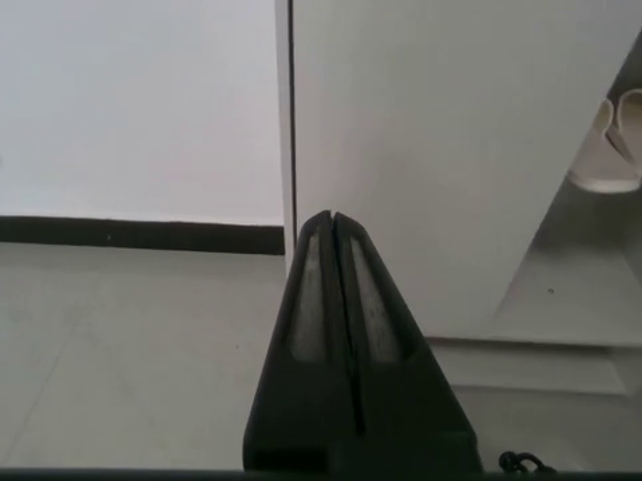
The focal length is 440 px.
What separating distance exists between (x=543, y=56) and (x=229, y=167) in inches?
20.31

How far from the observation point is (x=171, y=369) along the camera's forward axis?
0.69 metres

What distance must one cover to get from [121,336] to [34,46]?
465mm

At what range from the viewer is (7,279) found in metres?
0.81

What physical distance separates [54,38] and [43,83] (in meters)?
0.08

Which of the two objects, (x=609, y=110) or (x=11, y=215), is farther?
(x=11, y=215)

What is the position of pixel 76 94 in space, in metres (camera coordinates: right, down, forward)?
(-0.375, -0.225, 0.654)

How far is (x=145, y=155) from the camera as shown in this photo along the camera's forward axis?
72.8 cm

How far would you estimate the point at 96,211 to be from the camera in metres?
0.81

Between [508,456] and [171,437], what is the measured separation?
479 millimetres

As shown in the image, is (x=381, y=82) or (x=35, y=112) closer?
(x=381, y=82)

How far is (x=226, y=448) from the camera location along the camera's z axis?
610 mm

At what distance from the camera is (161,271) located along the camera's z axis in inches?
32.64

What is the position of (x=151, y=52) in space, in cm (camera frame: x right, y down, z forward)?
(-24.0, -26.6, 61.0)

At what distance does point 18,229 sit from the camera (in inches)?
33.14

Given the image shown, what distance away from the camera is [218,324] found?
2.479 feet

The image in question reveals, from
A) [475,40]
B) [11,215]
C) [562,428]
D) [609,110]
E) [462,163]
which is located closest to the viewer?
[475,40]
